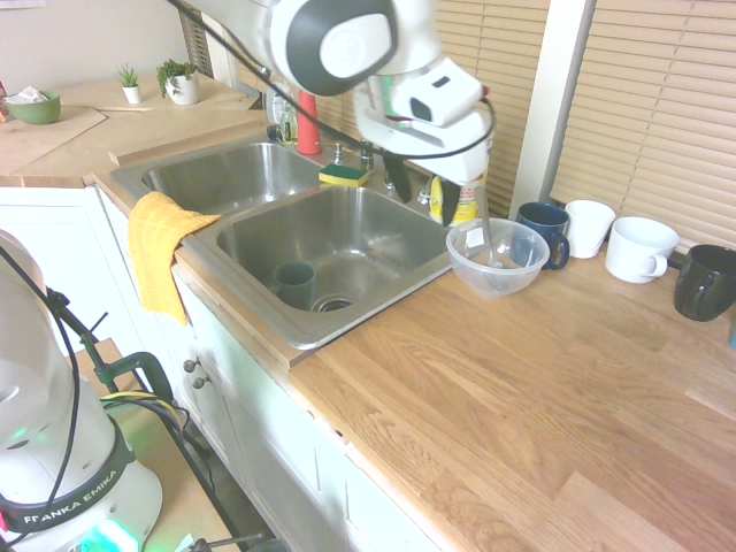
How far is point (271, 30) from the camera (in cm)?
40.5
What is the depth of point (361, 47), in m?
0.395
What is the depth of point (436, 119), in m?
0.455
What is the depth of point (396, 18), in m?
0.400
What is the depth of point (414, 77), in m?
0.459
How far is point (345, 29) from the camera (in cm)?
37.9
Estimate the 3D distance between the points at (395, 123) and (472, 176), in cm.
12.4
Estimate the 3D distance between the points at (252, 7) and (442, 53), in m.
0.194
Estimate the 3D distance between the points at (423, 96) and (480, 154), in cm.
8.9
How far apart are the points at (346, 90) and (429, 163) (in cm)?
15.7
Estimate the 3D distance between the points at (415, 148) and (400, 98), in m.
0.082
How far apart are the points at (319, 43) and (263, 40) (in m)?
0.081
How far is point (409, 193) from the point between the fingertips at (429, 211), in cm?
4.2
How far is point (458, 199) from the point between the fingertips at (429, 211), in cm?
7.0
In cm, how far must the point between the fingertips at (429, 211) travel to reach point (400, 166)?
7.6
